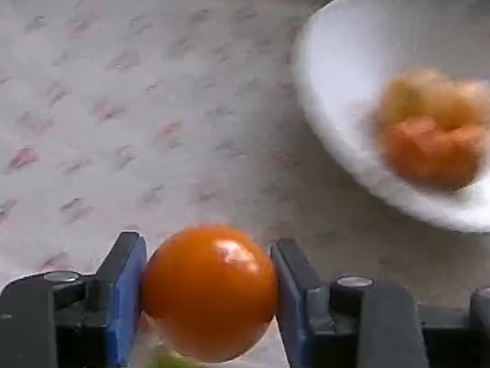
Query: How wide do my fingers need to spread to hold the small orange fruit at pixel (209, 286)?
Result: 2.9 centimetres.
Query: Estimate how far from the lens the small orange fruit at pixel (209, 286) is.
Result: 12.7 centimetres.
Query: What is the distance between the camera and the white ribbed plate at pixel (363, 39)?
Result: 46.2 centimetres.
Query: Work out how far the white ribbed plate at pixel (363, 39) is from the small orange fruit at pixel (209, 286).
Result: 36.4 centimetres.
